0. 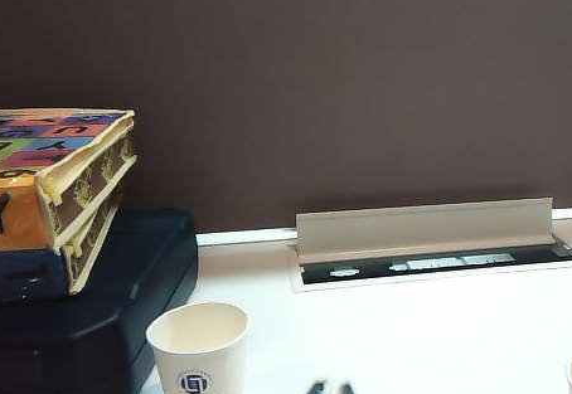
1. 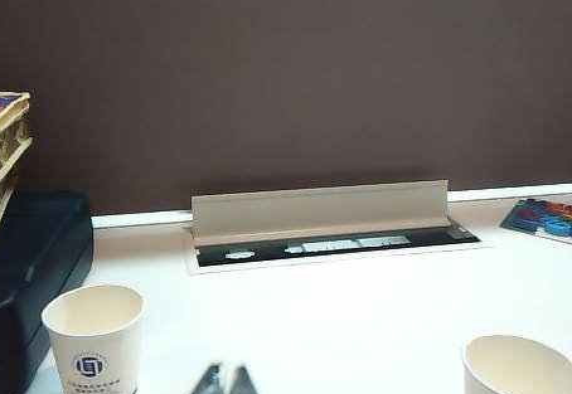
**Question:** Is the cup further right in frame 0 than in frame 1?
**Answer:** yes

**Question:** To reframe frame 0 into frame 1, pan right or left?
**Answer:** right

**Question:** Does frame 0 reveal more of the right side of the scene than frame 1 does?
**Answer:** no

